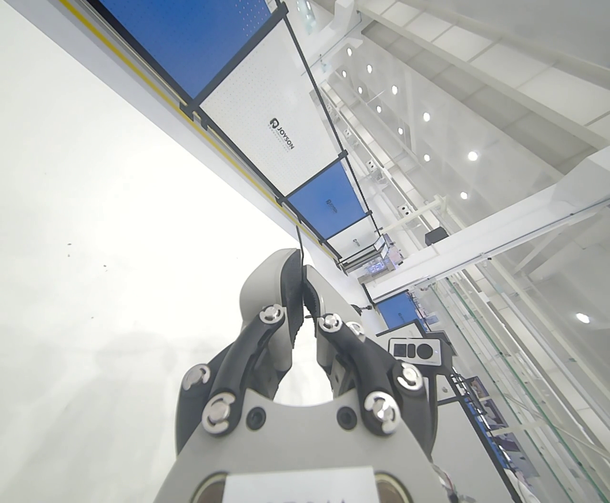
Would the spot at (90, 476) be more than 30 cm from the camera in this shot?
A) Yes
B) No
B)

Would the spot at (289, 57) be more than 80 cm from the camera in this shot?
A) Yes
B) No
A)

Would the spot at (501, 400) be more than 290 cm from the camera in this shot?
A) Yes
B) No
A)

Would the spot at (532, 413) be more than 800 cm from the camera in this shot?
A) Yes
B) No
B)

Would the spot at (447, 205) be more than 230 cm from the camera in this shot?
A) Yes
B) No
A)

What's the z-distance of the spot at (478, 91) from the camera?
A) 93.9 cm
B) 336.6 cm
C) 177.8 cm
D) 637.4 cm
B)

